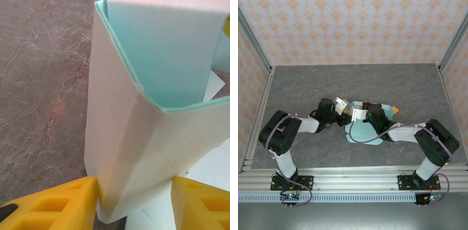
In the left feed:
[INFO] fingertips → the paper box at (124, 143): 4.5 centimeters
